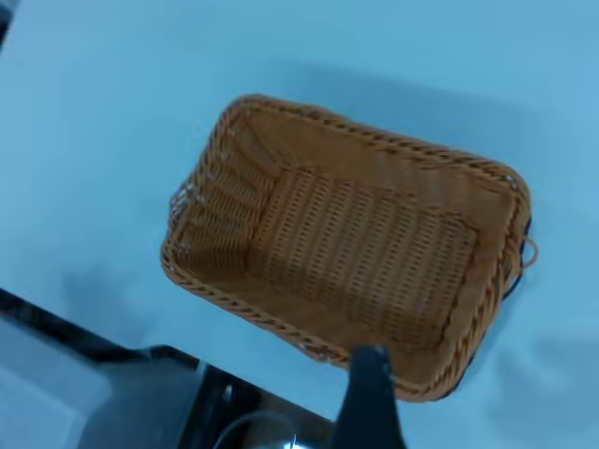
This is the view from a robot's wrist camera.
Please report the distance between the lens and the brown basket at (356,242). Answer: Roughly 23.9 in from the viewpoint.
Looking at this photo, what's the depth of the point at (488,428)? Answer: Its depth is about 21.4 in.
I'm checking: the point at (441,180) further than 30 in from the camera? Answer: No.
